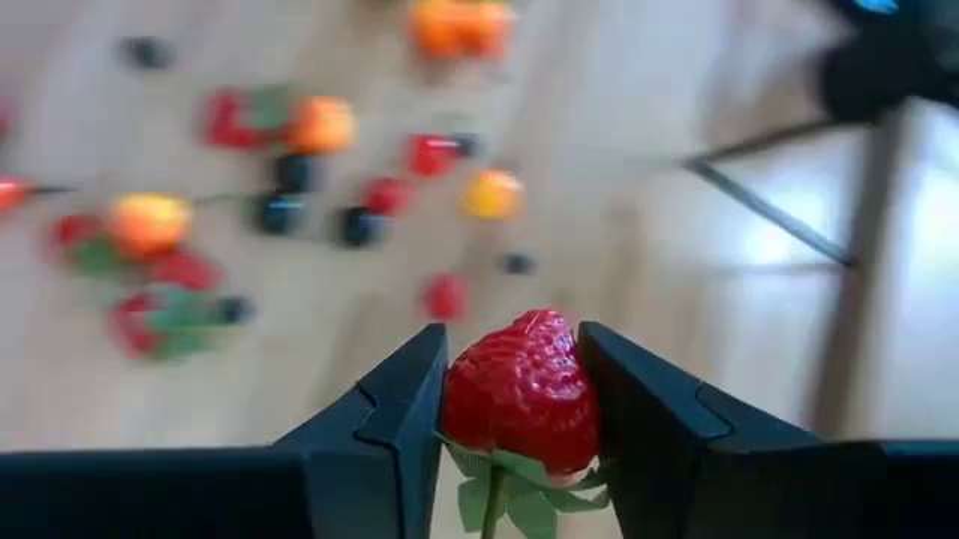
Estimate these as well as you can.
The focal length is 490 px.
**If the photo is cropped starting at the lower edge, would the orange fruit @ x=321, y=129 be removed before the red strawberry @ x=520, y=409?**
No.

**After turning this image a quarter turn counterclockwise, is the red strawberry @ x=520, y=409 above or below the orange fruit @ x=321, y=129?**
Above.

